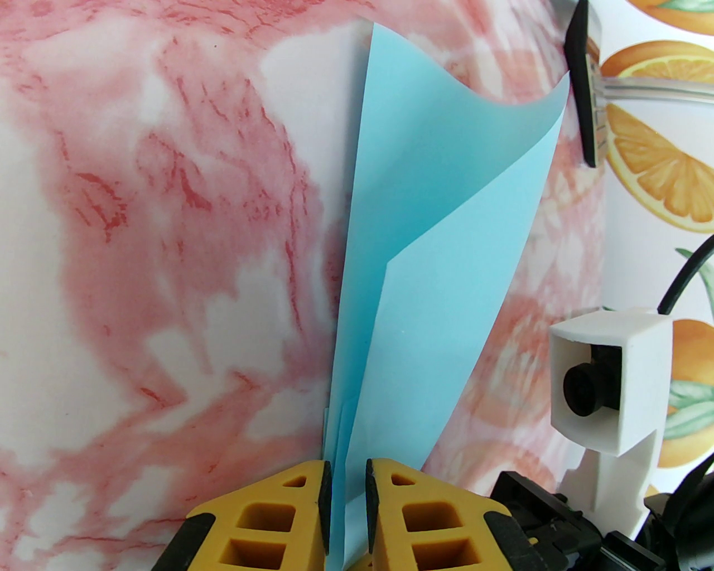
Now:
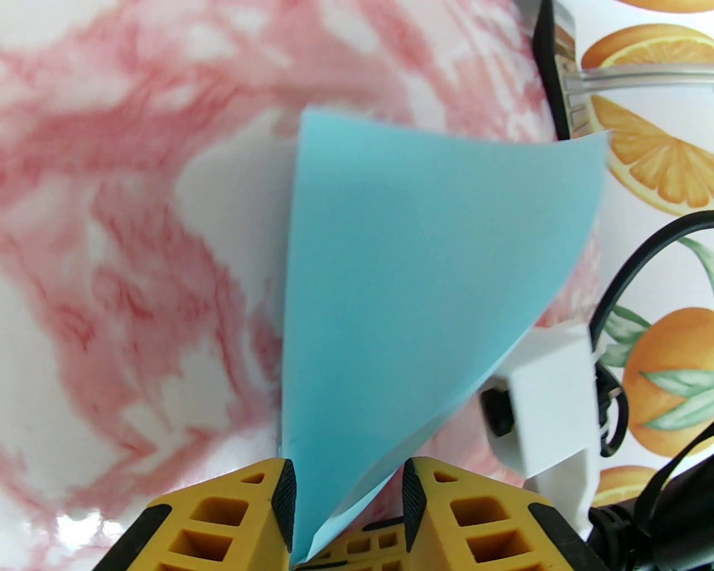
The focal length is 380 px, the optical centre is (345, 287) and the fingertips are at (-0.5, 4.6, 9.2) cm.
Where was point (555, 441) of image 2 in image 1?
[641, 419]
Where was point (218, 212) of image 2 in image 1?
[305, 104]
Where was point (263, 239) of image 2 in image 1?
[348, 147]
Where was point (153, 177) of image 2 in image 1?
[237, 45]
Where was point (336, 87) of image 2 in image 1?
[419, 24]
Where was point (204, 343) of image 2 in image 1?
[270, 256]
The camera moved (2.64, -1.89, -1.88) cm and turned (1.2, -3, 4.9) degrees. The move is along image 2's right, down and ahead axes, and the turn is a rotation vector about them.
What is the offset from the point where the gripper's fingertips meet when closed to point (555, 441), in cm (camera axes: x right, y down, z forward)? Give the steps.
Same point in image 1: (641, 419)
Lens distortion: too large to triangulate
Depth ≈ 9.6 cm
Right of the camera ≈ 6.6 cm
Down from the camera ≈ 4.8 cm
From the fingertips = (right, down, depth) - fingertips = (6.6, 4.8, 9.6) - (-0.5, 4.6, 9.2) = (7.1, 0.2, 0.4) cm
Would closing now pinch that exact spot? no
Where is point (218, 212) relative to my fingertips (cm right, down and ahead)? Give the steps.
Same point in image 1: (305, 104)
Lens distortion: too large to triangulate
Depth ≈ 9.8 cm
Right of the camera ≈ -3.5 cm
Down from the camera ≈ -2.1 cm
From the fingertips = (right, down, depth) - fingertips = (-3.5, -2.1, 9.8) - (-0.5, 4.6, 9.2) = (-3.0, -6.7, 0.6) cm
Would closing now pinch that exact spot? no
